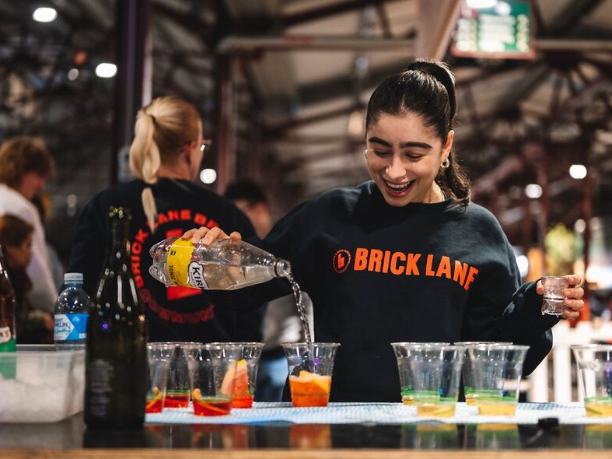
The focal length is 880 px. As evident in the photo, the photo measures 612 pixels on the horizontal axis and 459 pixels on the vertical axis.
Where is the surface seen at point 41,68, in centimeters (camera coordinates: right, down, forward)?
(-460, -281, 1545)

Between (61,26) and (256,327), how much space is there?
14.6 metres

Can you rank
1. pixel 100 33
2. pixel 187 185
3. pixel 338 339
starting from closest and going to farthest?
pixel 338 339 → pixel 187 185 → pixel 100 33

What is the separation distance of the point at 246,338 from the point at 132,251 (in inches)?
23.6

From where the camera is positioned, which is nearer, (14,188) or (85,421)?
(85,421)

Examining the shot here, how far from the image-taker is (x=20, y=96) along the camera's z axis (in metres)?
18.4

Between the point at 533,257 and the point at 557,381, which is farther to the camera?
the point at 533,257

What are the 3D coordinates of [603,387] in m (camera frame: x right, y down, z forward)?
(0.64, 0.34, 1.89)

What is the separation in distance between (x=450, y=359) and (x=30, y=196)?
3925mm

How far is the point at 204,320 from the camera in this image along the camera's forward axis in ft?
11.0

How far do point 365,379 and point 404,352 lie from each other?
1.97 ft

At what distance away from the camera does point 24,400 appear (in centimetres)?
184

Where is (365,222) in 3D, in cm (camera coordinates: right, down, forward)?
(18, -2, 263)

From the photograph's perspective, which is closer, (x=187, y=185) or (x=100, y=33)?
(x=187, y=185)

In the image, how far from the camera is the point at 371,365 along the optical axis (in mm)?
2468

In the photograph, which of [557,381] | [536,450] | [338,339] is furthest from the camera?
[557,381]

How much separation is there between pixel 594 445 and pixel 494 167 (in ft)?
78.0

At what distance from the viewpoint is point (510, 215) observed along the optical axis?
130ft

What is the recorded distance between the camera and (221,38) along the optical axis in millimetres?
9960

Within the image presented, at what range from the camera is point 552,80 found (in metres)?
16.1

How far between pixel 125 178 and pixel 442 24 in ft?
6.68

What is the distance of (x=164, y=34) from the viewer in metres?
13.9

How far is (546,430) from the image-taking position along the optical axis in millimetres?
1717
